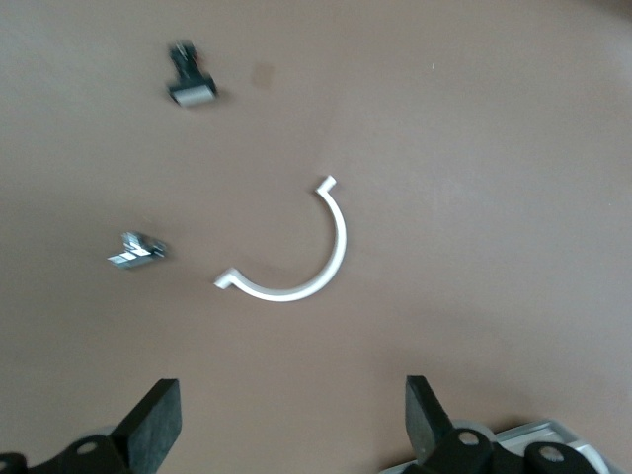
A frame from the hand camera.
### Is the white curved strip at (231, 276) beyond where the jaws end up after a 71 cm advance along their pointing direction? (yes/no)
no

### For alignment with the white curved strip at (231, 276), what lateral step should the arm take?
left: 9.9 cm

